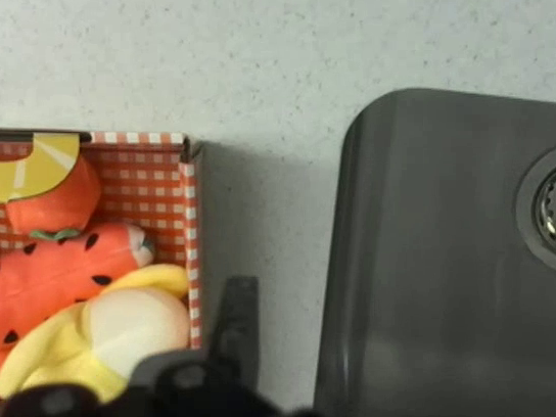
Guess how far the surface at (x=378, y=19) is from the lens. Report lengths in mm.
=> 412
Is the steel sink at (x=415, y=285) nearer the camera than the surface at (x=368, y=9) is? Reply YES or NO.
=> NO
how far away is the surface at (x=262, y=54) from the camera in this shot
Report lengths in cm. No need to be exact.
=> 43
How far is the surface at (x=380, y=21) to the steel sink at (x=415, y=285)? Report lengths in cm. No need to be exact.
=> 27
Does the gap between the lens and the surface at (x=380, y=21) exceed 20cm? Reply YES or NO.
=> YES
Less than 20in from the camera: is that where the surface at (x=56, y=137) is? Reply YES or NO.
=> YES
